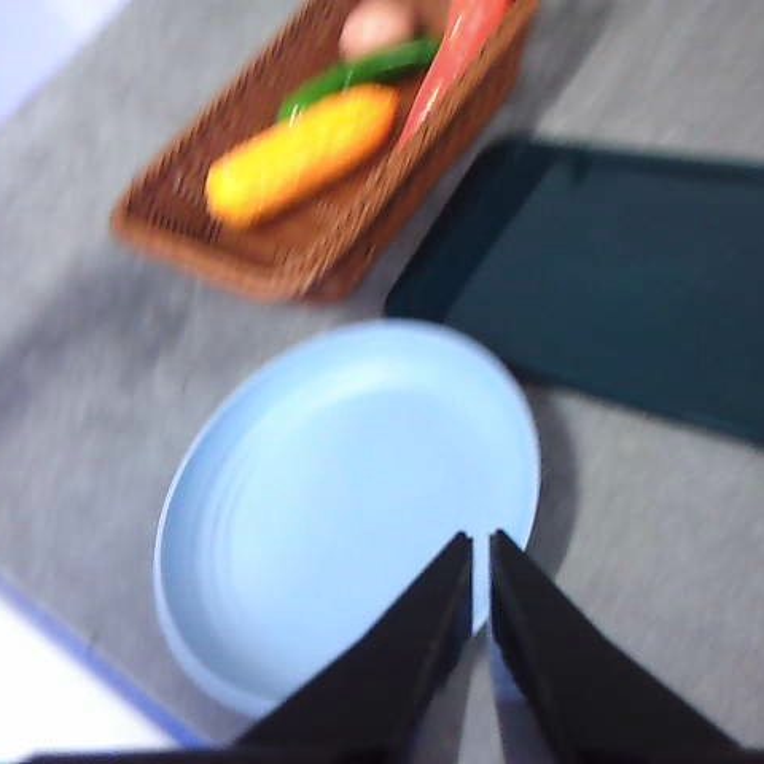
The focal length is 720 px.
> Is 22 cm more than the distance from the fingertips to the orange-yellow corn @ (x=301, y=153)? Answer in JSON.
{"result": false}
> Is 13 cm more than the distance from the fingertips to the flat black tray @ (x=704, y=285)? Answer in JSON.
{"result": false}
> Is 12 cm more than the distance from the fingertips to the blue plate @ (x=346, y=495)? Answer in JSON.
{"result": false}
